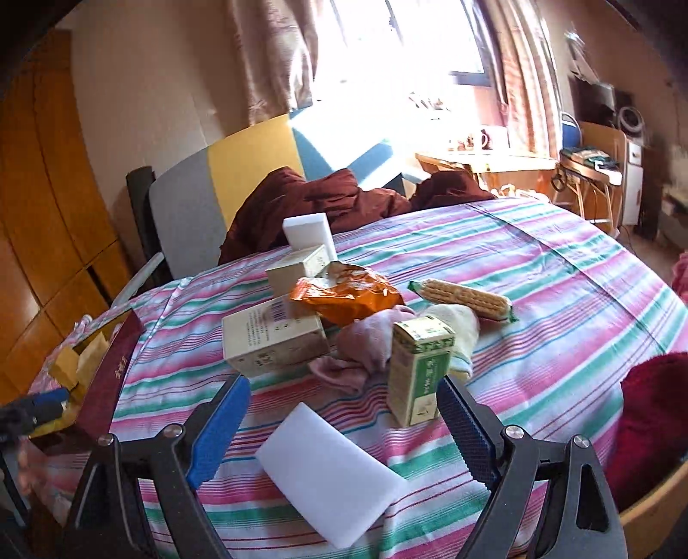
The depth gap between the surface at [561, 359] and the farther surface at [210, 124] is 81.1 centimeters.
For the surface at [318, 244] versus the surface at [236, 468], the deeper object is the surface at [318, 244].
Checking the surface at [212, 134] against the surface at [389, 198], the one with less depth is the surface at [389, 198].
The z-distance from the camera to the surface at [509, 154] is 94.0 centimeters.
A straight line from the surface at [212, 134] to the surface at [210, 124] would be 6.2 centimeters long.
